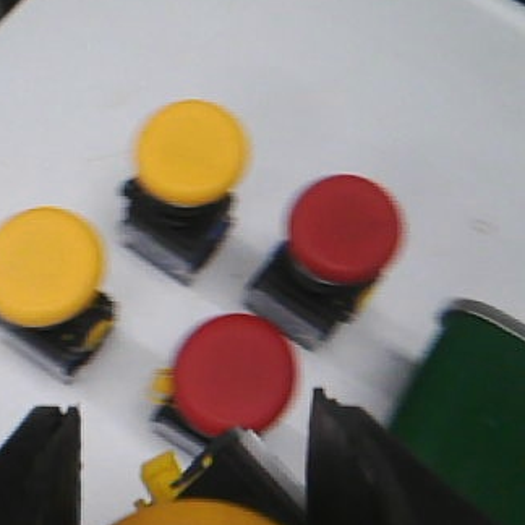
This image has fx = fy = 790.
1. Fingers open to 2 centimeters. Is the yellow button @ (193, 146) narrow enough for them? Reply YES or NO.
NO
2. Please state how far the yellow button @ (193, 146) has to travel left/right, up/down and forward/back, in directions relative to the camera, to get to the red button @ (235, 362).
1 centimeter to the right, 7 centimeters down and 2 centimeters back
